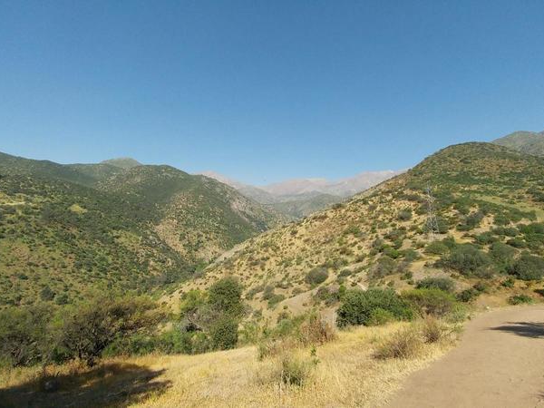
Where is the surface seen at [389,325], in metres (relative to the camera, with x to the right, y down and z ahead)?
(6.13, 6.28, 15.73)

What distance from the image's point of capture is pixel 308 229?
56430mm

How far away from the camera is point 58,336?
1503cm

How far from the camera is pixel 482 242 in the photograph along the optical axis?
32.6 metres

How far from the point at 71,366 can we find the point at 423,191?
52.4 meters

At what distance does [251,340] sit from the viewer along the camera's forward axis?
20.7 metres

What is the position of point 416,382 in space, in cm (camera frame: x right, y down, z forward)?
(348, 427, 722)

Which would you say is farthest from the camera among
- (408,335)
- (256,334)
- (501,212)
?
(501,212)

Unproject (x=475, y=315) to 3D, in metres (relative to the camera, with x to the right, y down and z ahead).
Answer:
(11.87, 6.47, 17.24)

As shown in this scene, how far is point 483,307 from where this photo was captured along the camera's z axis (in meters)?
20.5

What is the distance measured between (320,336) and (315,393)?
6684 millimetres

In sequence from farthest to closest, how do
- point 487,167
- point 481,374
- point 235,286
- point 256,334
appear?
point 487,167 > point 235,286 > point 256,334 > point 481,374

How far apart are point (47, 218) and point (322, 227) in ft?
200

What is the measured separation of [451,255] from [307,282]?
53.2 feet

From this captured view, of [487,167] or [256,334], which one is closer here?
[256,334]

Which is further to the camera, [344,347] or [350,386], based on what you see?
[344,347]

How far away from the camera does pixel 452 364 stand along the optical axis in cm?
820

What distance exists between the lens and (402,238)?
127 ft

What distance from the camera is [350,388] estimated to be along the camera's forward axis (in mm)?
7222

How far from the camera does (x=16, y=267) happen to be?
5536 centimetres

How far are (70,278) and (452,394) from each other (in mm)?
66329

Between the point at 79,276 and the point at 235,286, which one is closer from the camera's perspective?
the point at 235,286

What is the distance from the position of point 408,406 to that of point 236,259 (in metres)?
53.4
